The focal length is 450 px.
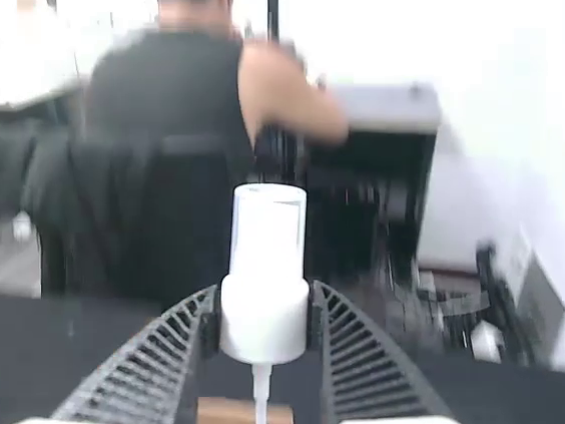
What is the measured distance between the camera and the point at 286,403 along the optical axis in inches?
17.87

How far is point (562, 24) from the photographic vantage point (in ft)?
3.513

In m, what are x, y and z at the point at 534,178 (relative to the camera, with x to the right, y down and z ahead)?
(0.667, -0.087, 1.234)

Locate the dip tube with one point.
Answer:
(258,411)

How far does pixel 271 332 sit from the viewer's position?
0.123 metres

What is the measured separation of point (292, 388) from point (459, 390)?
0.169 meters

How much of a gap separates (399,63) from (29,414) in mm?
1459

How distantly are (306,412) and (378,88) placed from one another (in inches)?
52.13

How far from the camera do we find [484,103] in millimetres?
1452

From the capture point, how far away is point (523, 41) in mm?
1260

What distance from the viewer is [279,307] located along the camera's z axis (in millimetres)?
122

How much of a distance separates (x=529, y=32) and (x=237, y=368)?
119.6cm

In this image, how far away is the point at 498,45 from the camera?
136.0 centimetres

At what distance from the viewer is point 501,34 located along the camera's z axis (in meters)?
1.344

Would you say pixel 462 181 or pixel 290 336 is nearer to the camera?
pixel 290 336

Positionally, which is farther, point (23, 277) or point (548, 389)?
point (23, 277)

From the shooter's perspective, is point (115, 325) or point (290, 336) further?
point (115, 325)

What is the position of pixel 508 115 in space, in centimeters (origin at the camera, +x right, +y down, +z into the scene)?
(66.4, -28.3, 137.0)
